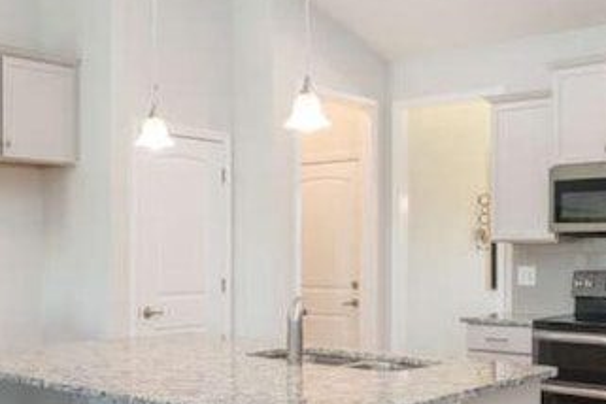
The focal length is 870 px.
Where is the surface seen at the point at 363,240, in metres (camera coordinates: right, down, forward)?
(0.42, 0.27, 6.03)

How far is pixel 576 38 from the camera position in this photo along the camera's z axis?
17.5 ft

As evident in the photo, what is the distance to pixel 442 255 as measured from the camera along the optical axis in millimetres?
6540

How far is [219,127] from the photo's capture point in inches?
215

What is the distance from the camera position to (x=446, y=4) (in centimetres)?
532

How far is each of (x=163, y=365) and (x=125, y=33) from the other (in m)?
2.58

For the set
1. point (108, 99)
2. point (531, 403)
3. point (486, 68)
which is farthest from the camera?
point (486, 68)

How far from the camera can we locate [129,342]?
3.50 m

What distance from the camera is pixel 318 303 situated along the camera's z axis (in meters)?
6.39

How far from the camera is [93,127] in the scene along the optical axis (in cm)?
489

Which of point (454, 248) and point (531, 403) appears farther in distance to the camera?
point (454, 248)

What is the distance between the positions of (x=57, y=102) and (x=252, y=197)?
1.29m

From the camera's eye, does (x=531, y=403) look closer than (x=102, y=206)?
Yes

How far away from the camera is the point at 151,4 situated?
5.04m

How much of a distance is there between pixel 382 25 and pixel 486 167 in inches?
58.9

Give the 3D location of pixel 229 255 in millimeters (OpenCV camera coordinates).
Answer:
(-466, 342, 5447)

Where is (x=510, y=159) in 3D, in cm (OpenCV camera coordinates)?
(126, -25, 531)

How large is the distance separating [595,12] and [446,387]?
336cm

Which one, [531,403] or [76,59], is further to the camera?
[76,59]

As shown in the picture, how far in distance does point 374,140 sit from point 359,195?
16.1 inches

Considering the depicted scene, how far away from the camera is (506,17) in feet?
17.5

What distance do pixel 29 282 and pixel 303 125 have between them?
2721mm

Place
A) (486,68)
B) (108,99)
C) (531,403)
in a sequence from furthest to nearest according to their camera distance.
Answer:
(486,68) → (108,99) → (531,403)
